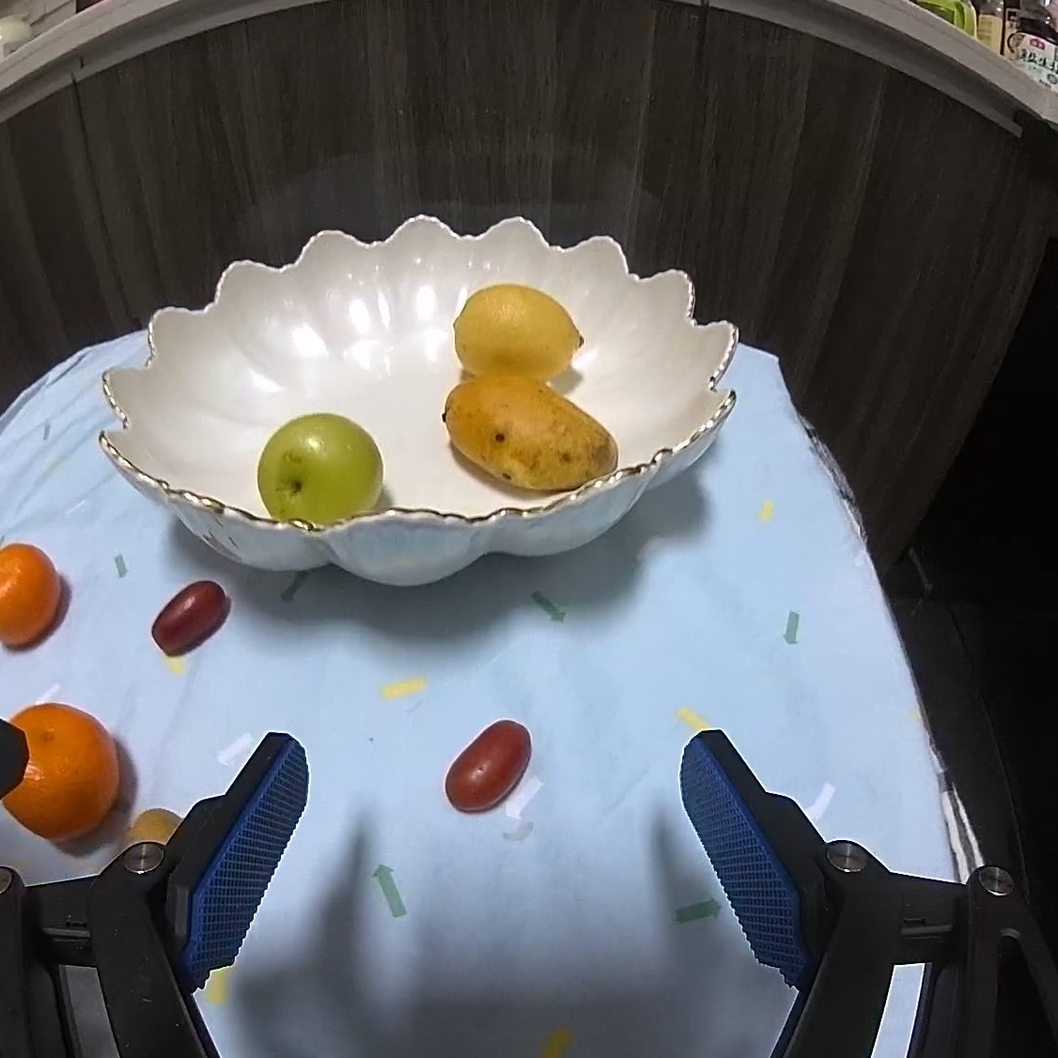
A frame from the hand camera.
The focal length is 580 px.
Query: Slicing the image top to bottom at a point between the green apple and the red oblong fruit near (x=482, y=776), would the green apple be in the right or left half?
Result: Left
Query: To look directly at the green apple, should a person facing the camera head-on turn left or right?
Result: Right
